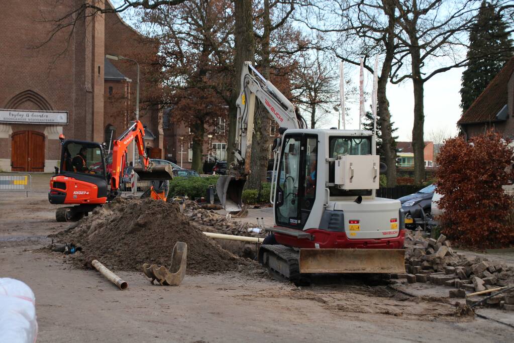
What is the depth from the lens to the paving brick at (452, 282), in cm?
1012.5
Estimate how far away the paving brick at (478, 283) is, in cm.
953.1
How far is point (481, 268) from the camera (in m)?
10.12
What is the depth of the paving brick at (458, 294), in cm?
929.7
